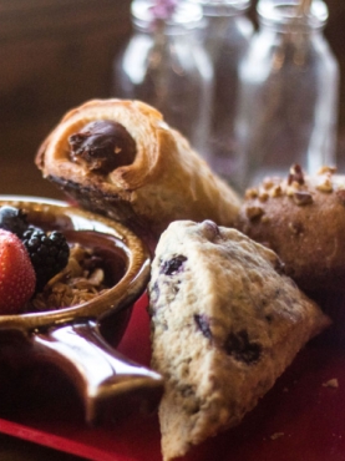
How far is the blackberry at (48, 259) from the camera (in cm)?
58.5
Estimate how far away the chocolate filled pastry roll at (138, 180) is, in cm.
61.0
